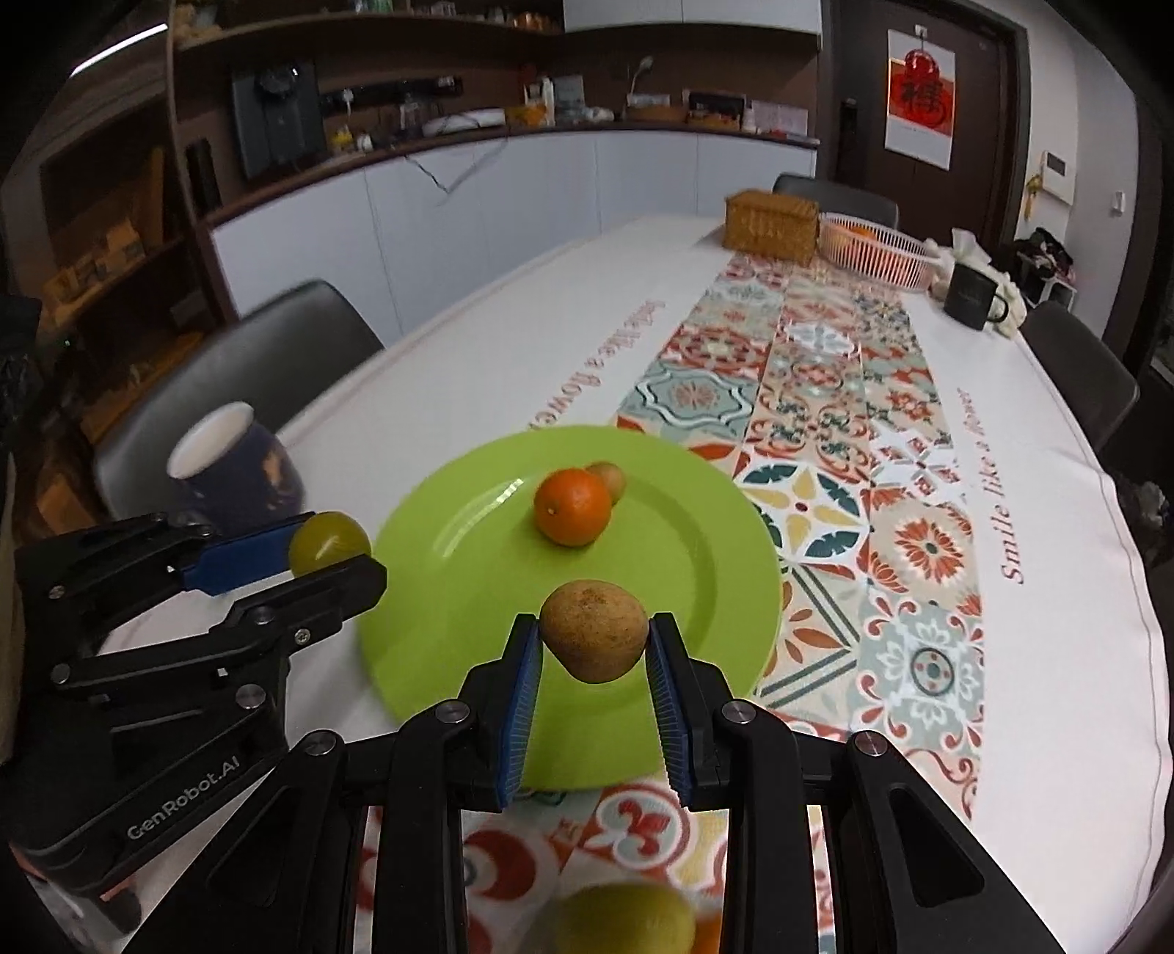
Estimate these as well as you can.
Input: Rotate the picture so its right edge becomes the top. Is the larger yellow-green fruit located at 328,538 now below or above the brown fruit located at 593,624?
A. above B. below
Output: B. below
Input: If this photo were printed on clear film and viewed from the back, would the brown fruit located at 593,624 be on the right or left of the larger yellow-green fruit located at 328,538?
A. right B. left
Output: B. left
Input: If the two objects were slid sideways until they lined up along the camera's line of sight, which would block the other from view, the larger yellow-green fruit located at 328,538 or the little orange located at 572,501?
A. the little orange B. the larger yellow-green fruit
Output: B. the larger yellow-green fruit
